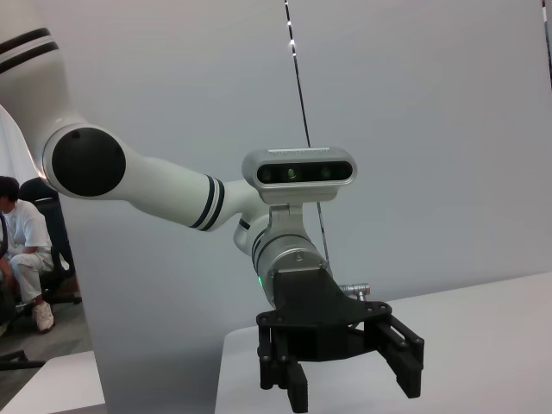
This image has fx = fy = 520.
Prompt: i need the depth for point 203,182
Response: 51.1 centimeters

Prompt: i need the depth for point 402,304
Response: 84.0 centimeters

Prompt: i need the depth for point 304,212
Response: 88.2 centimeters

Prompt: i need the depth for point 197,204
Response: 50.1 centimeters

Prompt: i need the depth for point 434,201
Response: 87.6 centimeters

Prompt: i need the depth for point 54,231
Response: 403.0 centimeters

